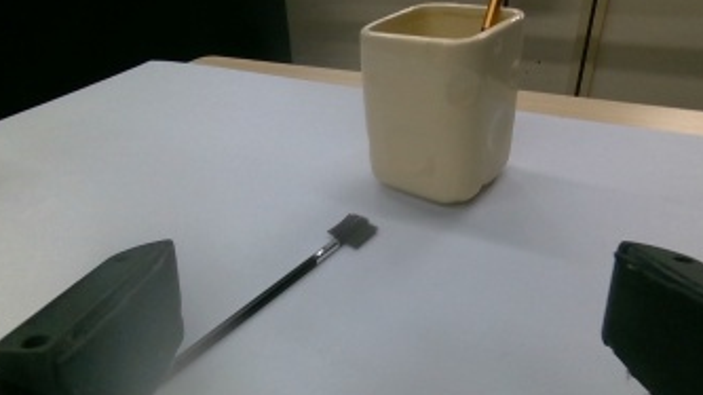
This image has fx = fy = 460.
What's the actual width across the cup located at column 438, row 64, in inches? 3.7 in
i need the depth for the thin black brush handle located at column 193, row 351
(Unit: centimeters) 23.3 cm
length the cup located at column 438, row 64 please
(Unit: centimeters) 13.7 cm
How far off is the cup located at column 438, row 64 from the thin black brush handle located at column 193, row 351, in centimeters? 20.0 cm
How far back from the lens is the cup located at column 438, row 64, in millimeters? 252 mm
